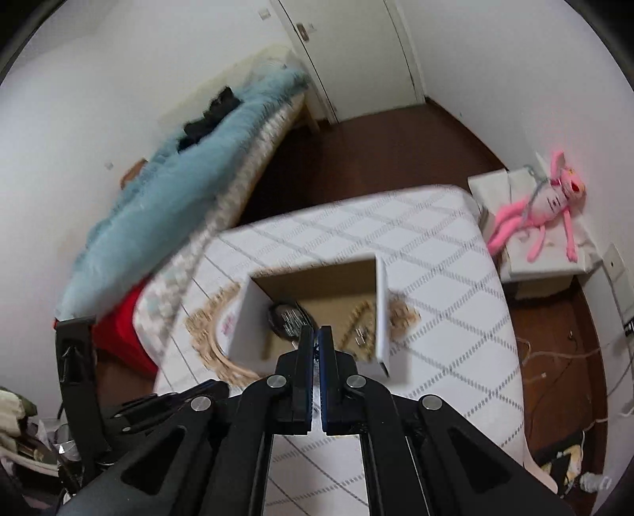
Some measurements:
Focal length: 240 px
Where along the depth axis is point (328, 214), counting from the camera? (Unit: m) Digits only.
0.441
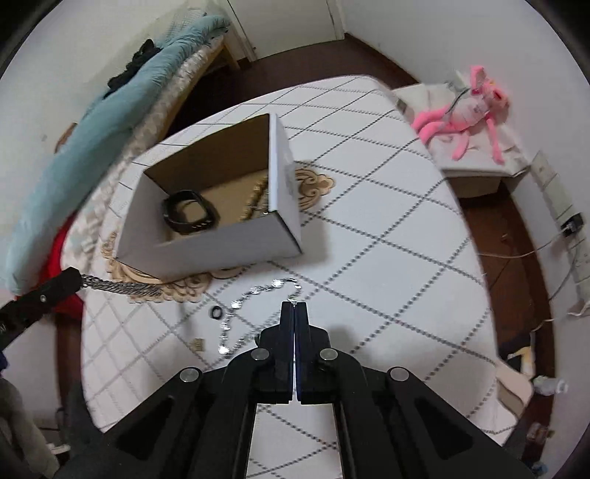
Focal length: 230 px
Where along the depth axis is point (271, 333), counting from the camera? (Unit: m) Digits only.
0.096
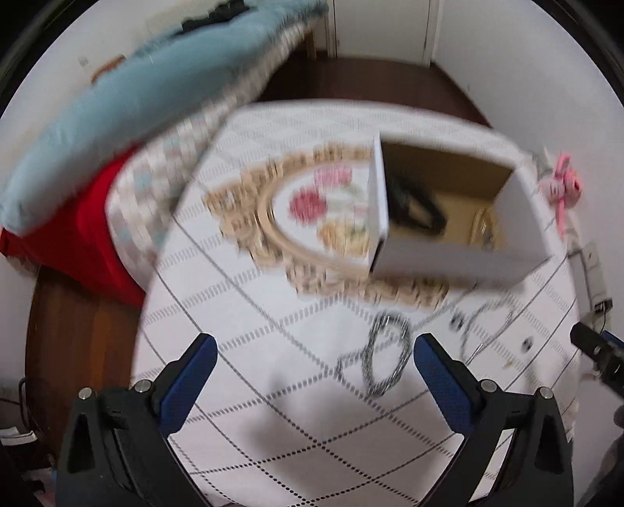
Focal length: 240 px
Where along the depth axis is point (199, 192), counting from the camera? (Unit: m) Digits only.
0.273
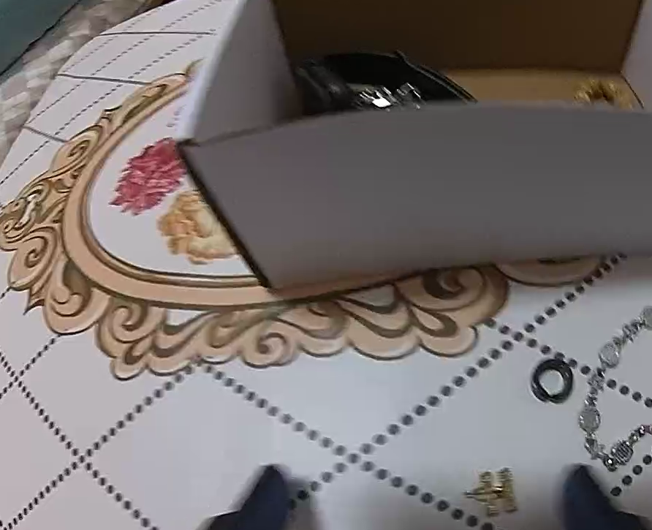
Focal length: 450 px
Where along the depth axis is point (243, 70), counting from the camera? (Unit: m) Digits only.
0.135
